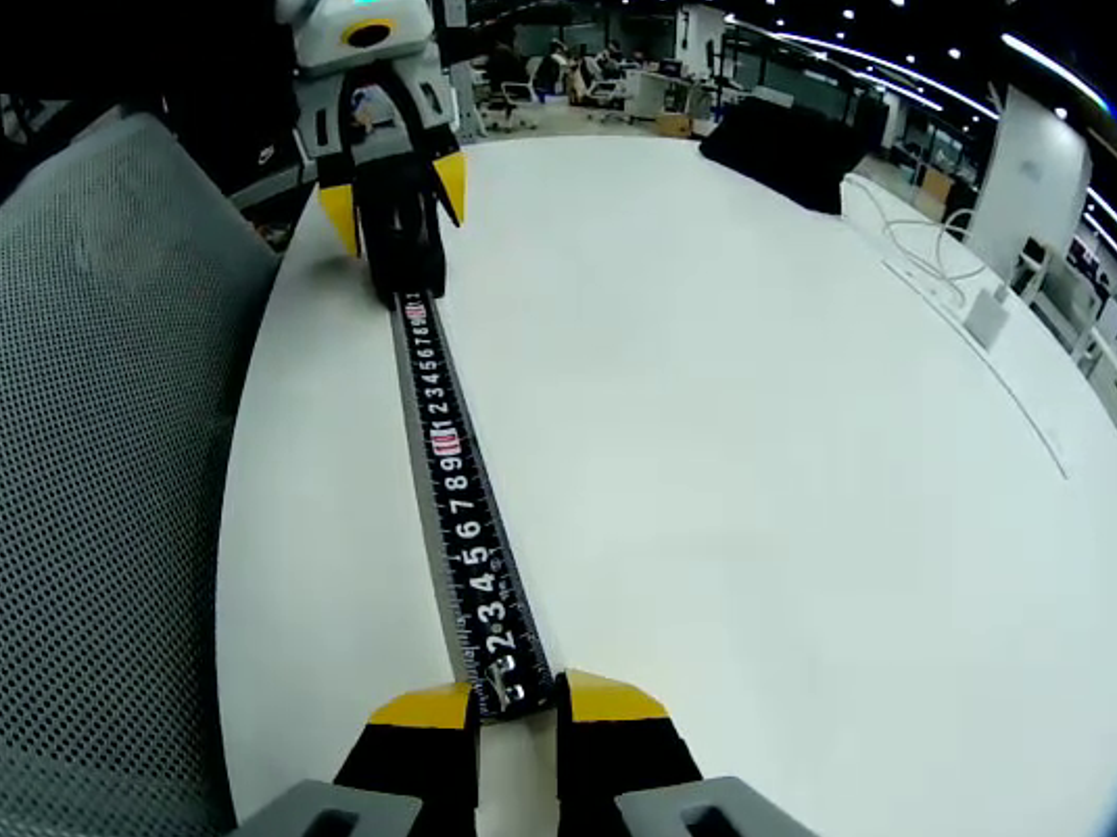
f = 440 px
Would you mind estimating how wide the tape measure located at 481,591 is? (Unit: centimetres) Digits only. 2.6
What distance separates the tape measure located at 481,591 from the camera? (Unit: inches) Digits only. 5.4
